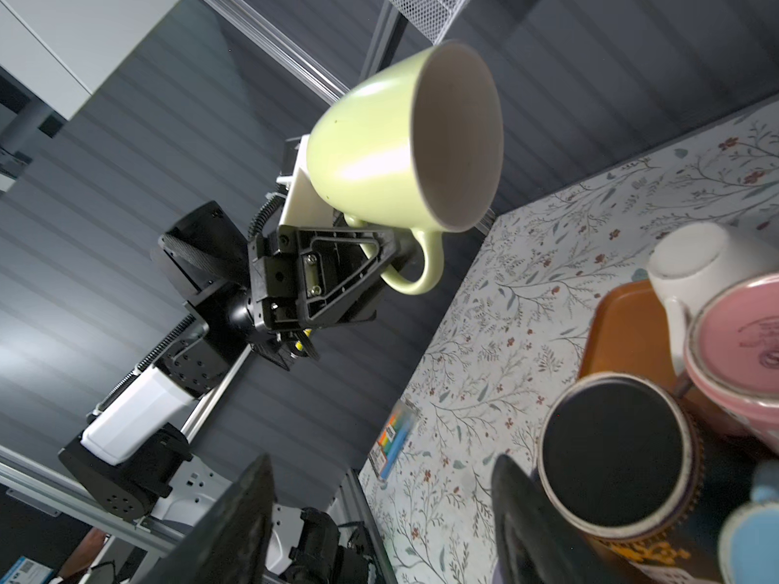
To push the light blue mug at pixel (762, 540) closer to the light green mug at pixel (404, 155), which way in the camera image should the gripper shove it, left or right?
left
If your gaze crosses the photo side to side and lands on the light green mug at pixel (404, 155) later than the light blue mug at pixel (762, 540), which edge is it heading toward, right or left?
left
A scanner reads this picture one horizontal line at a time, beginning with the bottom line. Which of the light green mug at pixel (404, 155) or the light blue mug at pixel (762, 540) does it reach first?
the light blue mug
